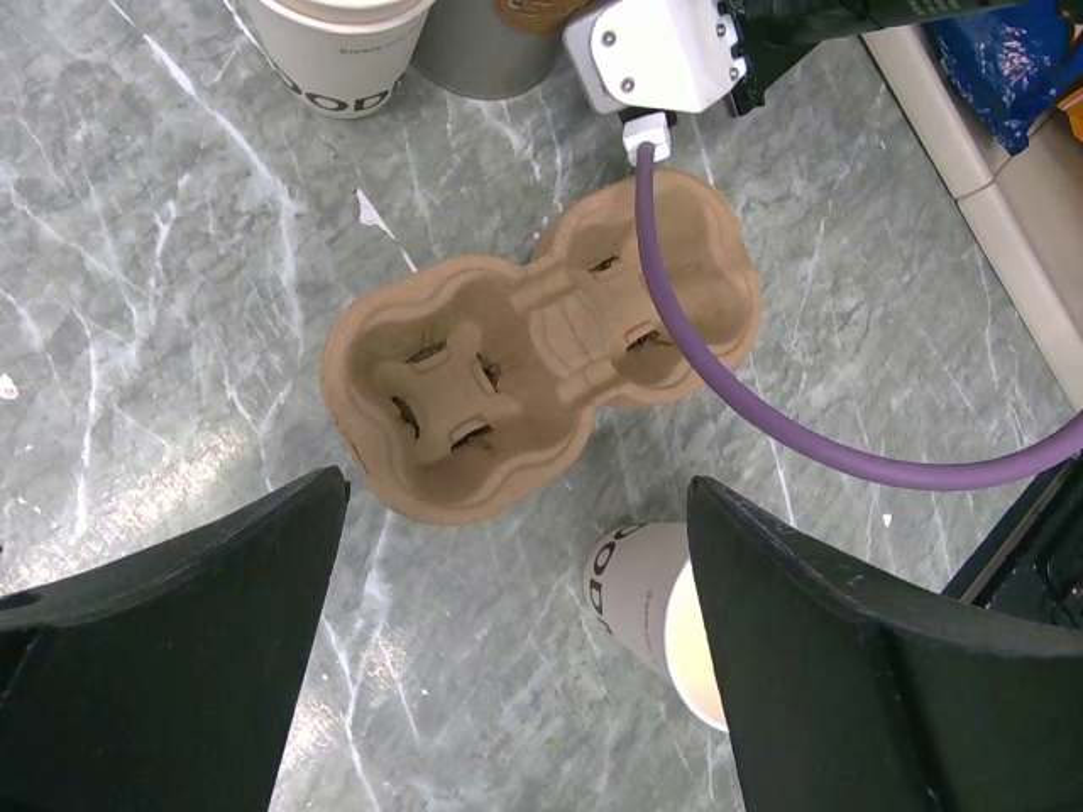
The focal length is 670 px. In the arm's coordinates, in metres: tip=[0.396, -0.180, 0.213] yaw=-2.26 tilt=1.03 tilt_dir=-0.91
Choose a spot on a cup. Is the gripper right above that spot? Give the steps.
Cup: pixel (637, 576)
Where the gripper would land: (416, 485)
Gap right in the image: about 0.101 m
Gap up in the image: about -0.040 m
Image right, in the arm's axes = (cos(yaw), sin(yaw)) = (cos(-2.26), sin(-2.26)) = (-0.636, -0.772)
Image up, in the arm's axes = (-sin(yaw), cos(yaw)) = (0.772, -0.636)
Move = gap right * image right + gap up * image up = 0.101 * (-0.636, -0.772) + (-0.040) * (0.772, -0.636) = (-0.095, -0.053) m
Target = tip + move = (0.396, -0.180) + (-0.095, -0.053) = (0.301, -0.233) m
Length of the move = sqrt((-0.095)^2 + (-0.053)^2) = 0.109 m
Lined up (within 0.02 m)? 0.109 >= 0.02, so no
